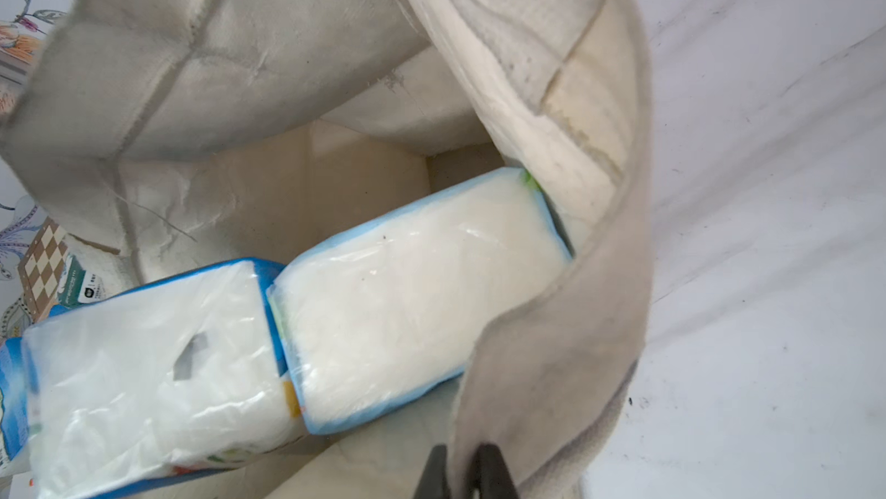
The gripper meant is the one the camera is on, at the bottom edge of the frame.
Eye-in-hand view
Can you see if the blue-and-white tissue pack @ (384, 302) is left of the fingertips? (Y/N)
Y
how far do I still have to push forward to be even with the blue-and-white tissue pack @ (384, 302)
Use cm. Number only.
4.1
